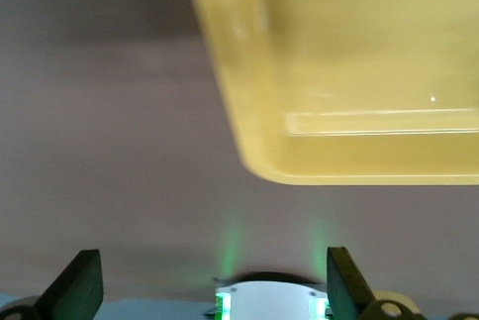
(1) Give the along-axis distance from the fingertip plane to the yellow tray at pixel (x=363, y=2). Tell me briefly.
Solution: 38 millimetres.
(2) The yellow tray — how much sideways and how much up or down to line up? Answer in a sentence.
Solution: The offset is 73 millimetres to the right and 112 millimetres up.
